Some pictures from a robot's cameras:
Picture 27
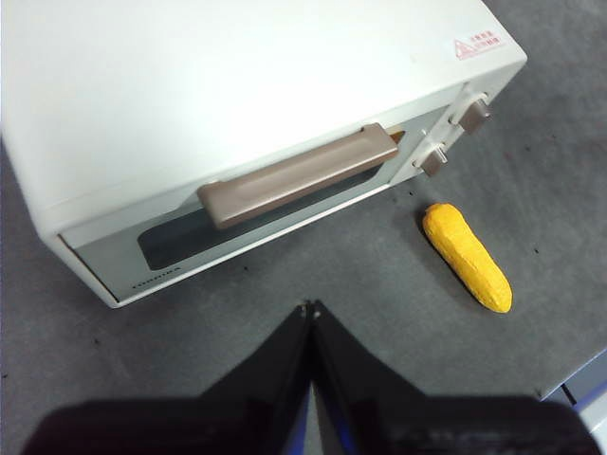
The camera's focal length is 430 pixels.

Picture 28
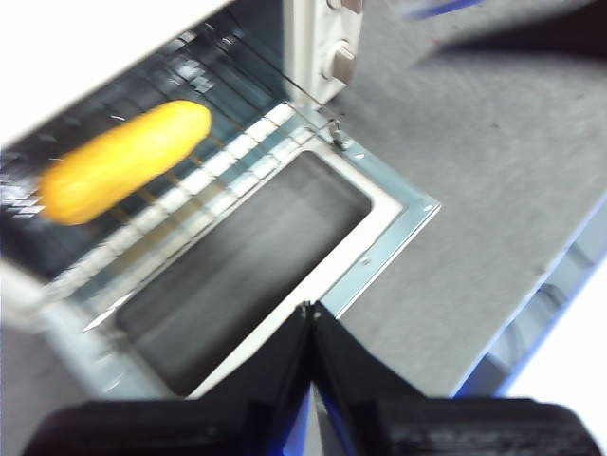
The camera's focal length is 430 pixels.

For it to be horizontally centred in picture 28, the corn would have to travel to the right.
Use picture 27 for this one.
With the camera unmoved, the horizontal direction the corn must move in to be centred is left.
